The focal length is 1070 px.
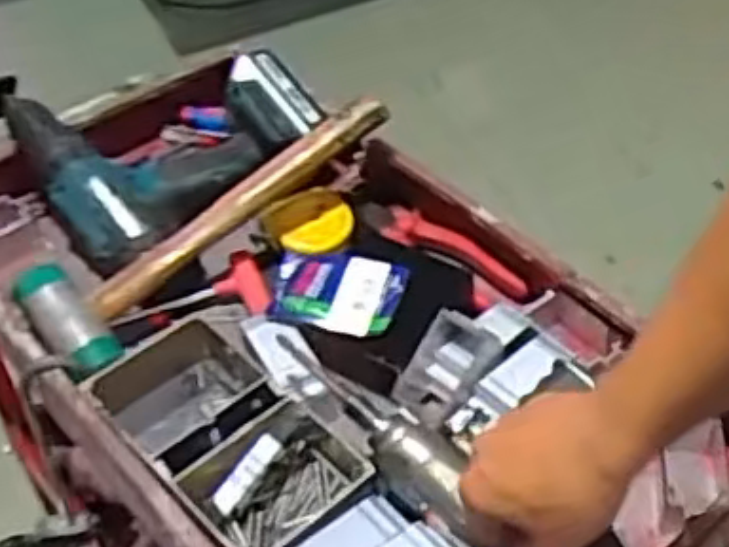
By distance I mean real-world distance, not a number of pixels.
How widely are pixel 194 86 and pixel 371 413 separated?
44.0 centimetres

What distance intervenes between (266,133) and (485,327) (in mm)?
286

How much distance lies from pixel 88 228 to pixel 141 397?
0.543 ft

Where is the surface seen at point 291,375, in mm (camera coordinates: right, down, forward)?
(-51, 72, 765)

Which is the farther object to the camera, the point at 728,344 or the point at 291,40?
the point at 291,40

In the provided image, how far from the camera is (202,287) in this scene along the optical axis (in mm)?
889

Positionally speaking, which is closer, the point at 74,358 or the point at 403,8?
the point at 74,358

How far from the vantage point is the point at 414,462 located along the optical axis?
67.8 centimetres

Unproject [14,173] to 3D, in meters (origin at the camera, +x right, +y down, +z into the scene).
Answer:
(-0.301, -0.086, 0.948)

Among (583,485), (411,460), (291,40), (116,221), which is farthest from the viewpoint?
(291,40)

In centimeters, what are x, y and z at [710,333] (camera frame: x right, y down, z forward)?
(14.7, 2.6, 44.5)

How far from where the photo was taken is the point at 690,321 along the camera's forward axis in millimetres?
448

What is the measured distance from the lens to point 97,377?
766mm

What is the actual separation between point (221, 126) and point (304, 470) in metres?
0.415

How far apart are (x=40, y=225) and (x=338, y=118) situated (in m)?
0.278

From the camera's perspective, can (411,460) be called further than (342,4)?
No

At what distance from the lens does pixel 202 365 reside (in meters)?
0.822

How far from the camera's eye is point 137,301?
0.846m

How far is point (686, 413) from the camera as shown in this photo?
48.5 centimetres

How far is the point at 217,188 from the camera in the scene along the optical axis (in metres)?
0.913

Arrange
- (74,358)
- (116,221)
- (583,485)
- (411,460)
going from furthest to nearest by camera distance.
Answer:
(116,221) > (74,358) > (411,460) > (583,485)

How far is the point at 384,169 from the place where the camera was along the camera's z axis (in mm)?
939

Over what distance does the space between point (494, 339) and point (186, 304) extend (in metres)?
0.263
